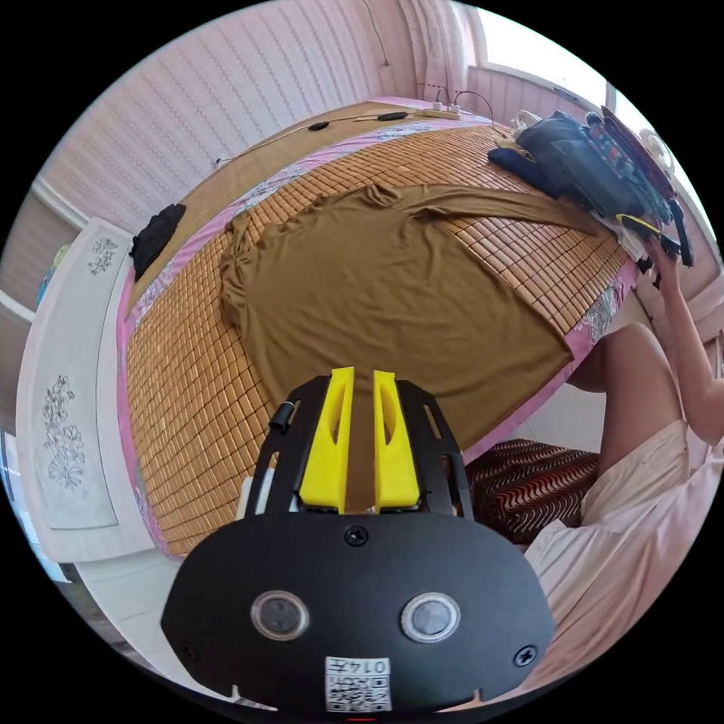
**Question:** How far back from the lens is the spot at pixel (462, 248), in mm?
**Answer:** Close to 333 millimeters.

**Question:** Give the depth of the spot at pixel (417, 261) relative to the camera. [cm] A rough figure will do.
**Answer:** About 34 centimeters from the camera.

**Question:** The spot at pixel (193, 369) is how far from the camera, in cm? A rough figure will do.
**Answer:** Roughly 39 centimeters from the viewpoint.

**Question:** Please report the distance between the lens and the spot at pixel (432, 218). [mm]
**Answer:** 362 millimeters, roughly.

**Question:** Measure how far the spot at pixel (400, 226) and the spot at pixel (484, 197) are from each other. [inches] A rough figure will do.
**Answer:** Around 10 inches, point to point.

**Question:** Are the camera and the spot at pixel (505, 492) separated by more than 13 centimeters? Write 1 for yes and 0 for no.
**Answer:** 1

